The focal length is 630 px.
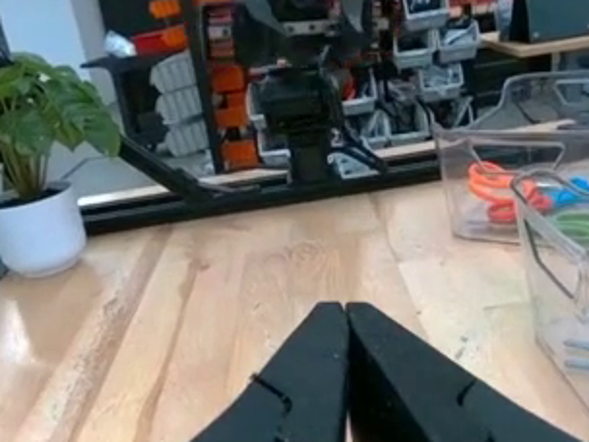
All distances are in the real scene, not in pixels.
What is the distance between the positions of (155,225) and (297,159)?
19.5 centimetres

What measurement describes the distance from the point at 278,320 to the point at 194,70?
256.9 centimetres

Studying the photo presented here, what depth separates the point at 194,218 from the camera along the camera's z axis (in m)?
0.783

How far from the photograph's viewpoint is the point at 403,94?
246.0cm

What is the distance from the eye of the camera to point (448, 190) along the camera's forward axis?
58.2 centimetres

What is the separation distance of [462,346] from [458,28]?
6.952ft

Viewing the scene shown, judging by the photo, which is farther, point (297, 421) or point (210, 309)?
point (210, 309)

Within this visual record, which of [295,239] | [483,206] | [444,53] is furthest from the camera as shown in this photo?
[444,53]

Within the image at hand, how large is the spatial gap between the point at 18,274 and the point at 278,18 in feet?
1.312

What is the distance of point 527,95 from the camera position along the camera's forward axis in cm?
74.5

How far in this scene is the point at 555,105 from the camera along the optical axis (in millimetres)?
744

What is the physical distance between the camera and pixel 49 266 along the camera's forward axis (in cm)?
67.5

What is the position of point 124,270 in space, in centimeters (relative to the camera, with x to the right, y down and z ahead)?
(-17.9, 5.2, 65.8)

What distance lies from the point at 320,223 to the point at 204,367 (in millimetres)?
279

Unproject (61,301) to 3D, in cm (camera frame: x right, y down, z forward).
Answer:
(-22.8, 7.8, 60.8)

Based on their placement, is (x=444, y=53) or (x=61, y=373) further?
(x=444, y=53)

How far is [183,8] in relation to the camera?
9.005 feet

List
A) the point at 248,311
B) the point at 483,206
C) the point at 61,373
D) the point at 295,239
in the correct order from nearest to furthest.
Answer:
1. the point at 61,373
2. the point at 248,311
3. the point at 483,206
4. the point at 295,239

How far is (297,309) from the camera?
51.7cm

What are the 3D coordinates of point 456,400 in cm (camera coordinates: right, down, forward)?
(1.8, 2.0, 7.0)

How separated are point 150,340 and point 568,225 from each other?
363mm

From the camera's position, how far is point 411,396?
0.071 m

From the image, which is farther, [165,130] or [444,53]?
[165,130]
